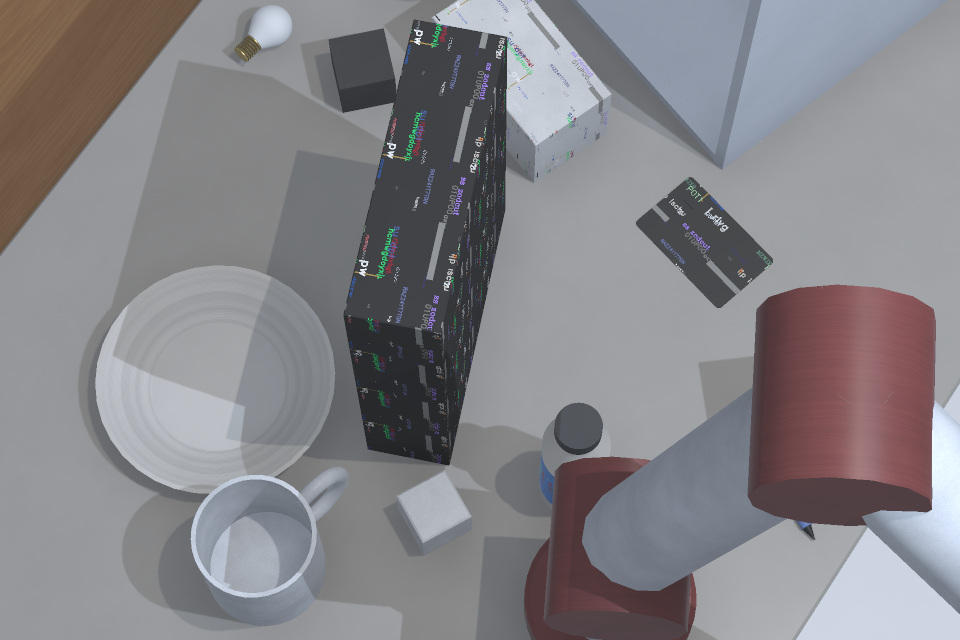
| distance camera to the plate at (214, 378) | 1.62 metres |
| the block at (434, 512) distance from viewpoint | 1.56 metres |
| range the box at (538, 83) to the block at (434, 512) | 0.30 metres |
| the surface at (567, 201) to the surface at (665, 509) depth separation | 0.41 metres |
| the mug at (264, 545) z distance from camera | 1.59 metres |
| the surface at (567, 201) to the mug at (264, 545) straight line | 0.32 metres |
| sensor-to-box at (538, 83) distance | 1.63 metres |
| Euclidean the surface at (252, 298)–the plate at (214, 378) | 0.06 metres |
